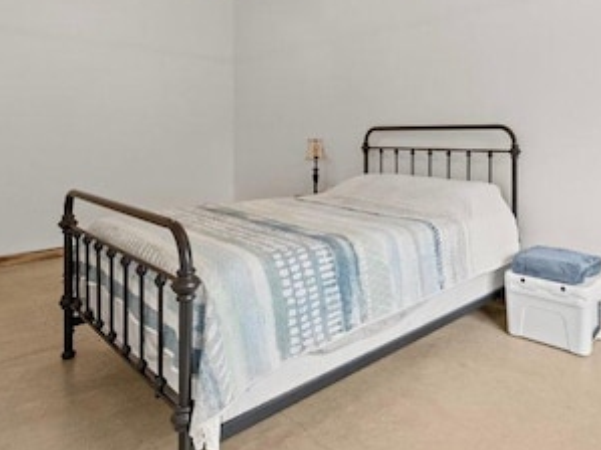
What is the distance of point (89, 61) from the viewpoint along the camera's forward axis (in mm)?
5469

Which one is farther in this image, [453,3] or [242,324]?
[453,3]

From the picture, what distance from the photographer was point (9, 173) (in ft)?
17.5

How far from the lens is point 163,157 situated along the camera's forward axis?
6.07m

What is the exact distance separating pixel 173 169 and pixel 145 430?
403 centimetres

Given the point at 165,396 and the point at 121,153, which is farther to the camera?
the point at 121,153

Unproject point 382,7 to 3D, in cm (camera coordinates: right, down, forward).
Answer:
(72, -191, 406)

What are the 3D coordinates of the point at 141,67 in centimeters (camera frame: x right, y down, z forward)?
(-161, -175, 576)

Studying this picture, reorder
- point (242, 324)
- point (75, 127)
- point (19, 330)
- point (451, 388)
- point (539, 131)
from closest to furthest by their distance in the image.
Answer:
point (242, 324)
point (451, 388)
point (539, 131)
point (19, 330)
point (75, 127)

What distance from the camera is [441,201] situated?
3.07 metres

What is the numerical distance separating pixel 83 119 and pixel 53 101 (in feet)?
0.96

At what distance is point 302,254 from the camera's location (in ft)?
7.22

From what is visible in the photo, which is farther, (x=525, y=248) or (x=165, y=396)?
(x=525, y=248)

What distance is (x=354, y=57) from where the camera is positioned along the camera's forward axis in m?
4.45

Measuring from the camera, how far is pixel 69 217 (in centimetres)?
304

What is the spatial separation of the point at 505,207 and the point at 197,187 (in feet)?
13.4

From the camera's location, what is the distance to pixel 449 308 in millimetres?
2922

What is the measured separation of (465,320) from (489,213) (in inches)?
30.0

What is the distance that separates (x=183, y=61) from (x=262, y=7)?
43.2 inches

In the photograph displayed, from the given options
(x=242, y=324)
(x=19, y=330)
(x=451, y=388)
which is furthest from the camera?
(x=19, y=330)

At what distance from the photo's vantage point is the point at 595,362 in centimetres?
254

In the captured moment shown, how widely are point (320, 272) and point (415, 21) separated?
2.55 m

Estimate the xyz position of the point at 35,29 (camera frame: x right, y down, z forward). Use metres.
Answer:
(-2.36, -1.89, 5.19)
